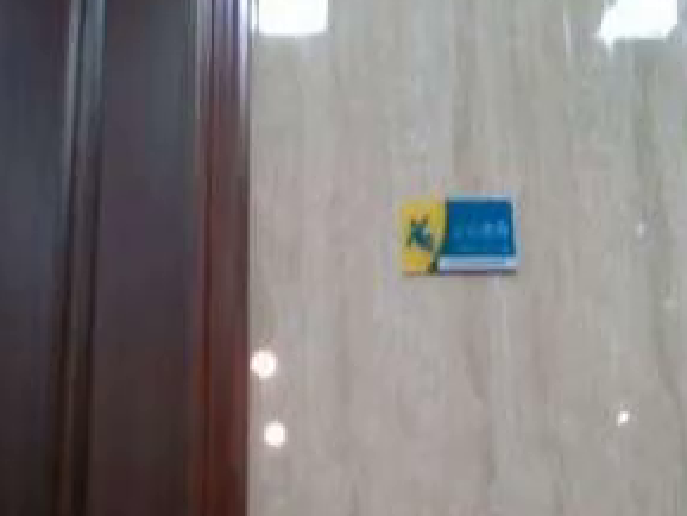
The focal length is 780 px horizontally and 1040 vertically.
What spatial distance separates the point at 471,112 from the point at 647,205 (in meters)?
0.214

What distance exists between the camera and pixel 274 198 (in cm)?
88.5

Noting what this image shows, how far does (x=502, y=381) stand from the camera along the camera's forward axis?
0.837 m

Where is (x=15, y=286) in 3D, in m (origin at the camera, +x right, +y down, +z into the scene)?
(-0.289, 0.019, 0.675)

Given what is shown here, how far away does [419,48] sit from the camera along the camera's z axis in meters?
0.952

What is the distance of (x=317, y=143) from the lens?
909 millimetres

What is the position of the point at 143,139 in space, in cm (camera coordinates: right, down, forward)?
(-18.6, -8.2, 73.1)

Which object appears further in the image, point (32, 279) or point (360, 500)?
point (360, 500)

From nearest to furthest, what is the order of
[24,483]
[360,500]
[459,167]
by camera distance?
[24,483] < [360,500] < [459,167]

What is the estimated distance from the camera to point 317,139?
35.85 inches

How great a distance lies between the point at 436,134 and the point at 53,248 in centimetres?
44.1

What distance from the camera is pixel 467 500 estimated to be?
79.4 centimetres

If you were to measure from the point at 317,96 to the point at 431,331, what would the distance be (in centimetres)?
24.9

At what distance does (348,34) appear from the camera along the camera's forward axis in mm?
954

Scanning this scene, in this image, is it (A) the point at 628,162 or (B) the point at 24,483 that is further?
(A) the point at 628,162

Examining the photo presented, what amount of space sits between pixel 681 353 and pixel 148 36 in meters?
0.606

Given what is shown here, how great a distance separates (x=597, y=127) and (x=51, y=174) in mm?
607

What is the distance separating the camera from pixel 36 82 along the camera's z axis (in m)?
0.721

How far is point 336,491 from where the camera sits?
2.581 feet

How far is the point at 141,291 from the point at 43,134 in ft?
0.460

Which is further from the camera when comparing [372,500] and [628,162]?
[628,162]

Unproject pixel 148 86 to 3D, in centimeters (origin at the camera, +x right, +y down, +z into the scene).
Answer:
(-18.0, -11.7, 72.8)

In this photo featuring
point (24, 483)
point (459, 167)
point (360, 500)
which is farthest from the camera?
point (459, 167)
